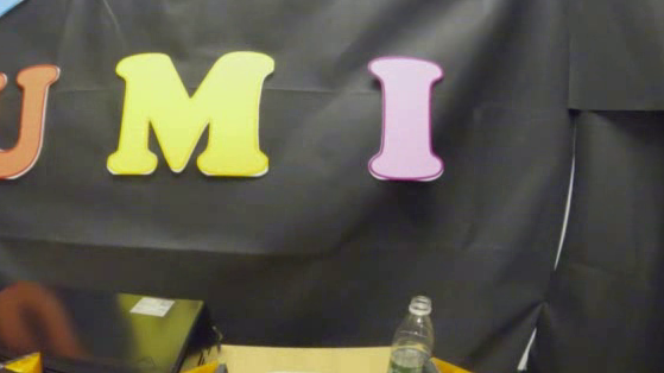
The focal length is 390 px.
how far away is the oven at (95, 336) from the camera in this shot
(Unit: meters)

I'd say 0.345 meters.

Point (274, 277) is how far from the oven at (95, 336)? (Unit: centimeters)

45.1 centimeters

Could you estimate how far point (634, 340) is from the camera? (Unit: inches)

Looks like 21.1 inches.

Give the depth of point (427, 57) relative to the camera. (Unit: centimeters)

Around 79.4 centimeters.

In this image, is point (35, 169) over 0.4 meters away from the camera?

yep

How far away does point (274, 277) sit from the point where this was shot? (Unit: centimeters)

Estimated at 76.8 centimeters.

